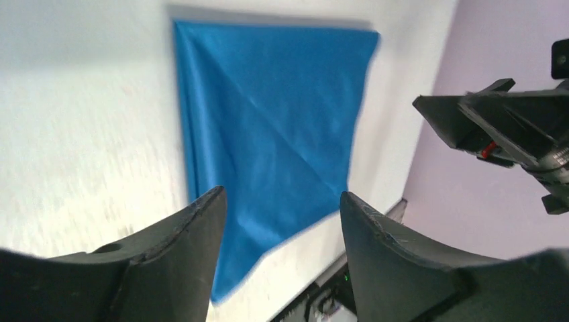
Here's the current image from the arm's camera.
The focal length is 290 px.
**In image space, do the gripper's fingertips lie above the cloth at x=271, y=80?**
no

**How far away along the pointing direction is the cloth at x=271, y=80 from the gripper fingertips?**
130 millimeters

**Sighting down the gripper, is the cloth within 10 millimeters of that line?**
no

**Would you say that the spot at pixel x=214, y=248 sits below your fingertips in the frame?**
yes

